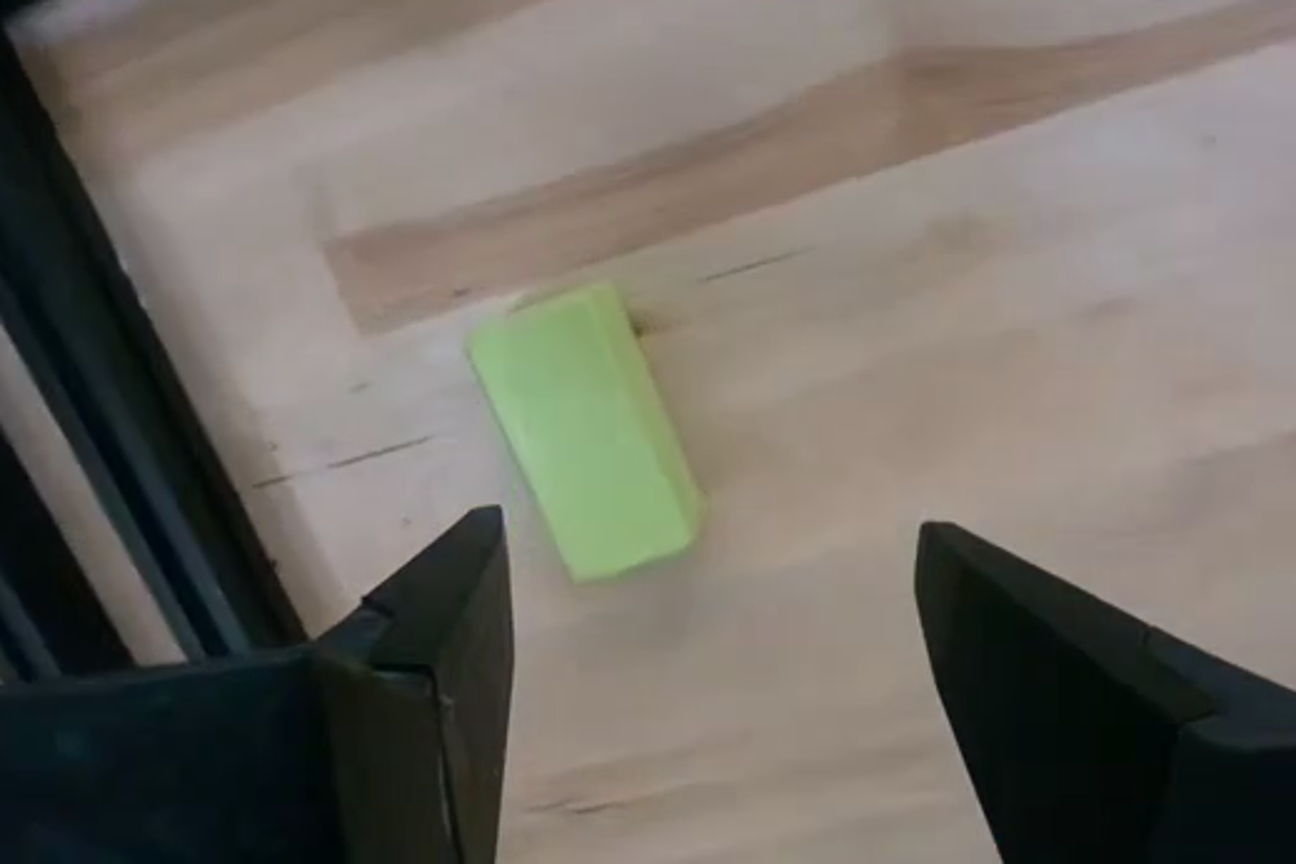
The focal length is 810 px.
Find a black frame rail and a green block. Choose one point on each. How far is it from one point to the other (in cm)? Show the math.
Black frame rail: pixel (103, 395), depth ≈ 18.7 cm
Green block: pixel (585, 433), depth ≈ 17.4 cm
Offset in the image plane ≈ 11.5 cm
Depth offset = 18.7 - 17.4 = 1.3 cm
Total distance = √(offset in the image plane² + depth offset²) = √(11.5² + 1.3²) = 11.6 cm
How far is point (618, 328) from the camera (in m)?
0.177
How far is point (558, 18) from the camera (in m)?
0.172
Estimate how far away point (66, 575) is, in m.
0.216
